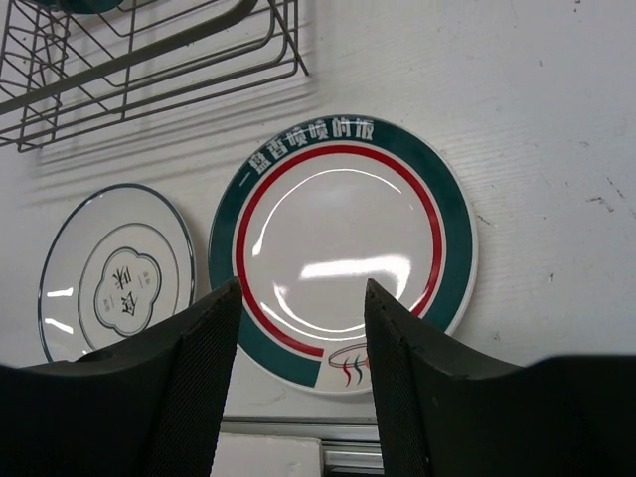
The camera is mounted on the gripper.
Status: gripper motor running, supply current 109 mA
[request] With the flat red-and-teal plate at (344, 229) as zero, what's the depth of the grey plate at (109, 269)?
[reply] Compared with the flat red-and-teal plate at (344, 229), the grey plate at (109, 269) is farther from the lens by 9.2cm.
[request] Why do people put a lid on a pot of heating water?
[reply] A lid traps heat so the water boils sooner.
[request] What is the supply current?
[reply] The supply current is 109 mA.
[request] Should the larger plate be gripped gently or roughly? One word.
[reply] Gently
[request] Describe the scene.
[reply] Two round plates with Chinese characters on them lie on a pale, scuffed surface, one larger than the other. A dark wire rack stands at the top left. Two black gripper fingers reach in from the bottom.
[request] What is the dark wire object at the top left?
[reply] A wire rack
